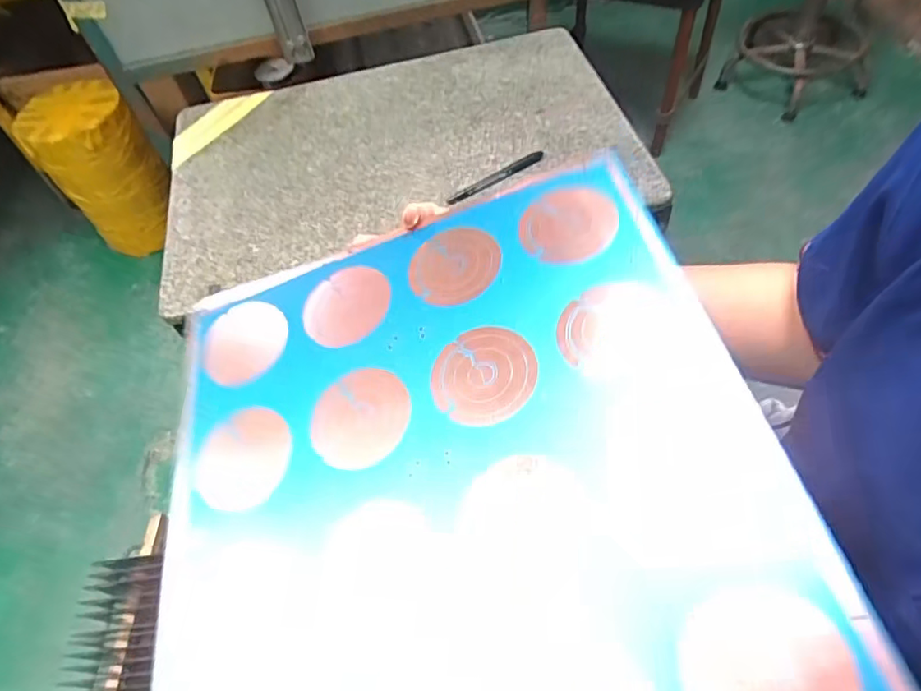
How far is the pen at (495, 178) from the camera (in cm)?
72.1
